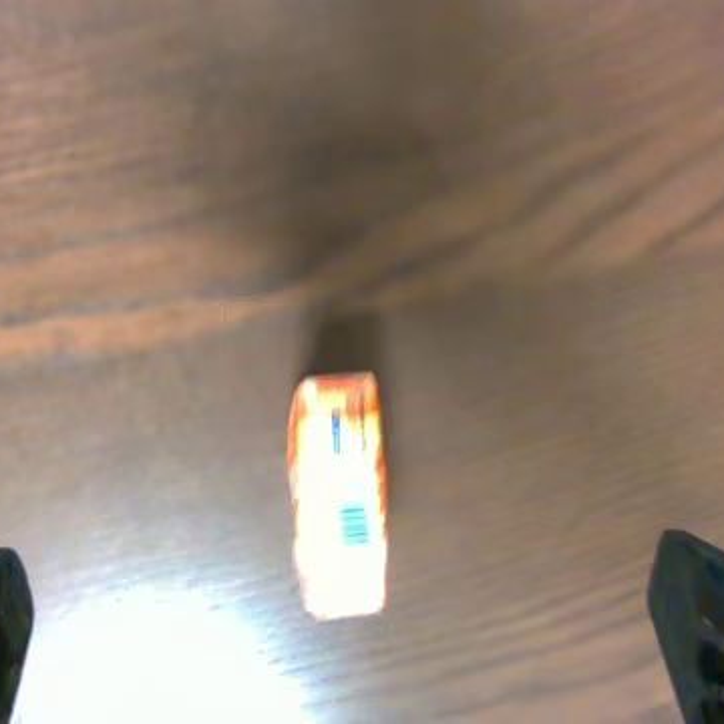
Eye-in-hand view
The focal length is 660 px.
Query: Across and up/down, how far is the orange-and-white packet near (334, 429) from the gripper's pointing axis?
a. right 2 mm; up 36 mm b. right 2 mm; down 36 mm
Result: b
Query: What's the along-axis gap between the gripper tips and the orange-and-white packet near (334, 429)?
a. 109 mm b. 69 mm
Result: a
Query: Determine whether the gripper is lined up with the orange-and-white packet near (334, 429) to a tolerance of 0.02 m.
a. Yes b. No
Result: b
